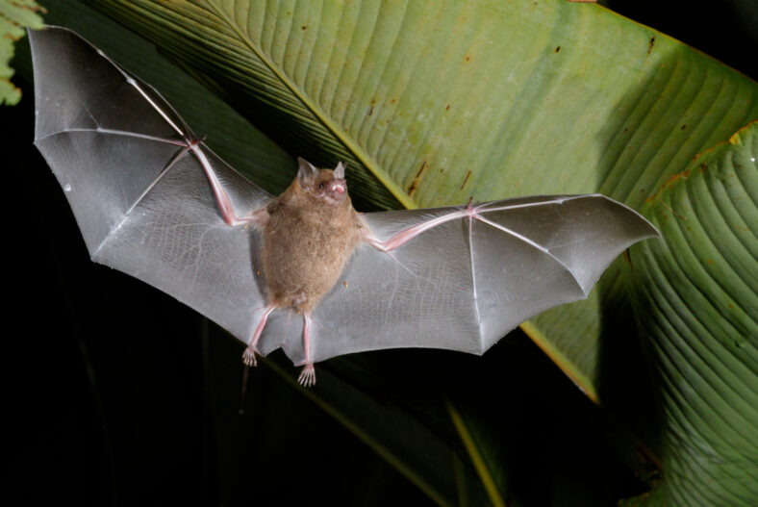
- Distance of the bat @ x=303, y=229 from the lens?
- 29.3 centimeters.
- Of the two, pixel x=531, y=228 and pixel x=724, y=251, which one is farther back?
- Pixel x=531, y=228.
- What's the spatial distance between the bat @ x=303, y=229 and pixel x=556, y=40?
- 11.0 centimeters.
